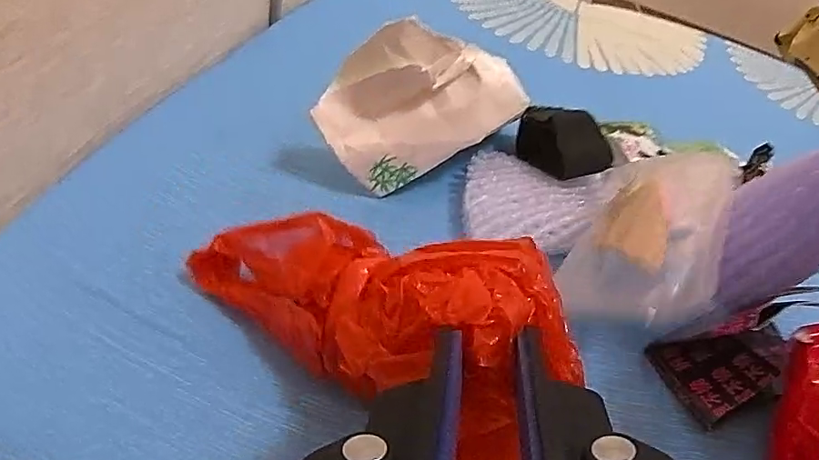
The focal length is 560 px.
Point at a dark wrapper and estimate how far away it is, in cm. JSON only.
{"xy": [719, 378], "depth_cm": 19.9}
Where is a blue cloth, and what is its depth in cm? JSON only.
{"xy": [81, 383], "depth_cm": 14.5}
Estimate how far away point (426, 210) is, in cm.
25.7
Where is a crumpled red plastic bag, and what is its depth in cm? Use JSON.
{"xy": [345, 299], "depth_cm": 15.7}
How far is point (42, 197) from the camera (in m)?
0.194
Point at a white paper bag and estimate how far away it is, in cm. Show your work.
Location: (414, 115)
Endpoints: (332, 151), (482, 50)
Size in pixels = √((482 - 332)² + (151 - 50)²) = 181 px
True size ≈ 8.0 cm
Distance from the camera = focal length · true size / size in pixels = 560 · 8.0 / 181 = 24.8 cm
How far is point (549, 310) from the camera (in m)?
0.136
